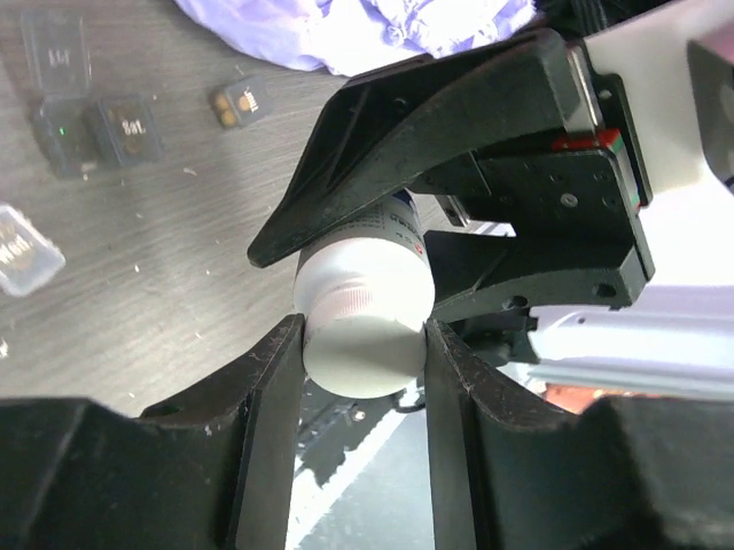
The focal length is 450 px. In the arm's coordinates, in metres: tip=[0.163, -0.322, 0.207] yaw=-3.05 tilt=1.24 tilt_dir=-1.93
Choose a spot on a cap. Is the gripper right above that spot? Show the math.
Cap: at (362, 352)
Where the gripper would land: (111, 329)
Gap right in the image ≈ -0.011 m, ignoring height (the point only appears right of the landing spot because of the viewpoint)
Gap up in the image ≈ -0.007 m
Image right, in the arm's axes = (cos(yaw), sin(yaw)) = (cos(-3.05), sin(-3.05)) = (-0.996, -0.091)
Image up, in the arm's axes = (-sin(yaw), cos(yaw)) = (0.091, -0.996)
Move = gap right * image right + gap up * image up = -0.011 * (-0.996, -0.091) + (-0.007) * (0.091, -0.996) = (0.010, 0.008) m
Goal = tip + move = (0.163, -0.322) + (0.010, 0.008) = (0.173, -0.314) m
Distance to move = sqrt(0.010^2 + 0.008^2) = 0.013 m
Lined up (within 0.02 m)? 0.013 < 0.02, so yes
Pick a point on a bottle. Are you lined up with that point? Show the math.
Bottle: at (362, 289)
Where the gripper would land: (111, 329)
Gap right in the image ≈ -0.011 m, ignoring height (the point only appears right of the landing spot because of the viewpoint)
Gap up in the image ≈ 0.012 m
Image right, in the arm's axes = (cos(yaw), sin(yaw)) = (cos(-3.05), sin(-3.05)) = (-0.996, -0.091)
Image up, in the arm's axes = (-sin(yaw), cos(yaw)) = (0.091, -0.996)
Move = gap right * image right + gap up * image up = -0.011 * (-0.996, -0.091) + 0.012 * (0.091, -0.996) = (0.012, -0.011) m
Goal = tip + move = (0.163, -0.322) + (0.012, -0.011) = (0.175, -0.333) m
Distance to move = sqrt(0.012^2 + (-0.011)^2) = 0.016 m
Lined up (within 0.02 m)? 0.016 < 0.02, so yes
